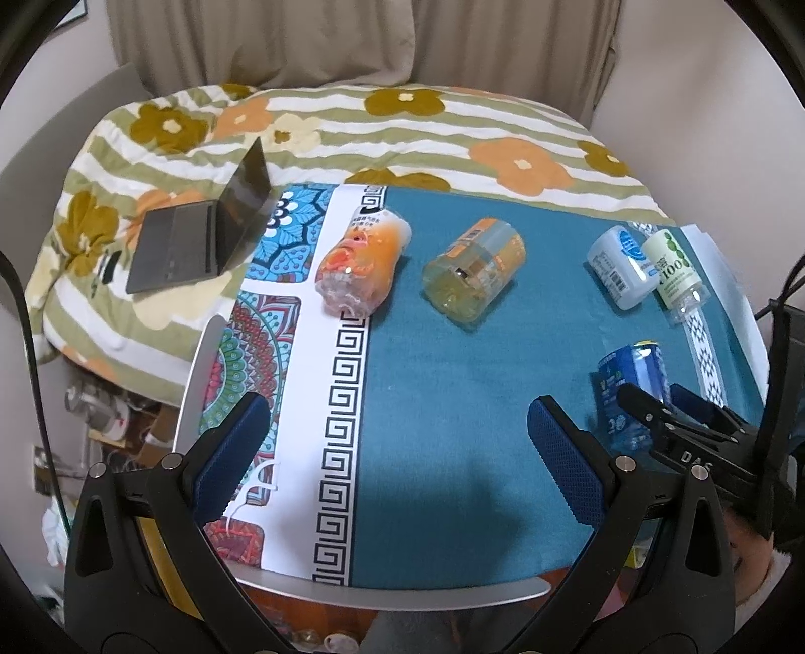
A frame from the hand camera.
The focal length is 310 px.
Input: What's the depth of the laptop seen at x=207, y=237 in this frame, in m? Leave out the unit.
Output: 0.564
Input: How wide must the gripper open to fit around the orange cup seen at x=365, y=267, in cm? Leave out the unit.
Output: 5.3
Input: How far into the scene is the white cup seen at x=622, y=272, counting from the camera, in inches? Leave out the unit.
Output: 9.8
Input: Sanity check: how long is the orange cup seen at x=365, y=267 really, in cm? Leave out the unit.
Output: 9.5
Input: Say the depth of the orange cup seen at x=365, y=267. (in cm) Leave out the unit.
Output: 22.1
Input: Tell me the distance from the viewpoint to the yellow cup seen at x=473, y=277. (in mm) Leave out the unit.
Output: 219
